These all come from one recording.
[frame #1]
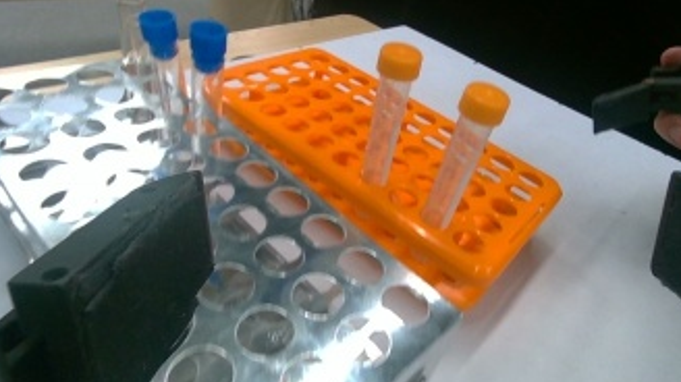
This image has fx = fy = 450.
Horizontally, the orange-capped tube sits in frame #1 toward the right.
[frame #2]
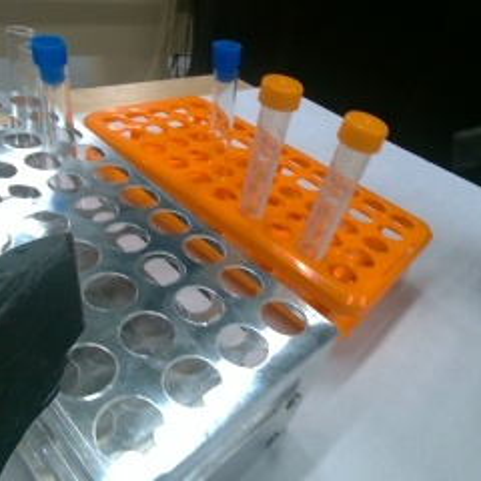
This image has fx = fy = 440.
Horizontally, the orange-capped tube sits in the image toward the right.
